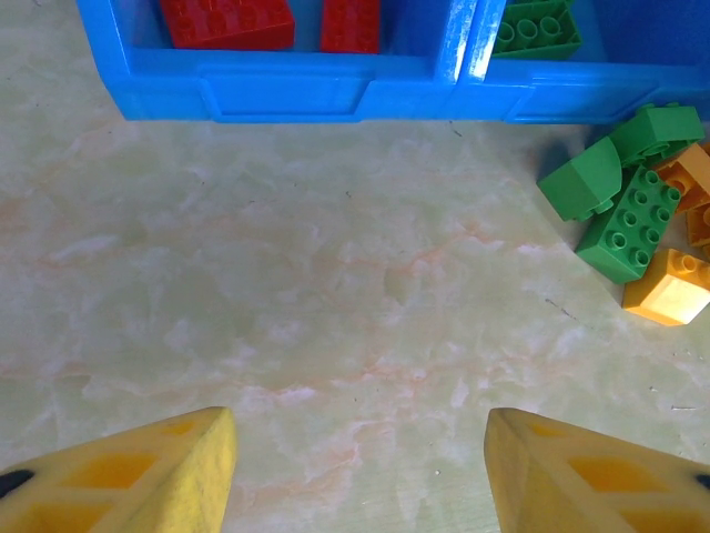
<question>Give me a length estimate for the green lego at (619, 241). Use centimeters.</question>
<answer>around 6.5 centimeters</answer>
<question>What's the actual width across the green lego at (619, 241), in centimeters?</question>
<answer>Somewhere near 3.3 centimeters.</answer>
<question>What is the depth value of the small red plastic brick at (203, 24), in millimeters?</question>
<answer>Approximately 225 millimeters.</answer>
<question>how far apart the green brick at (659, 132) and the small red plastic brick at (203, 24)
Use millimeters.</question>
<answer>It comes to 245 millimeters.</answer>
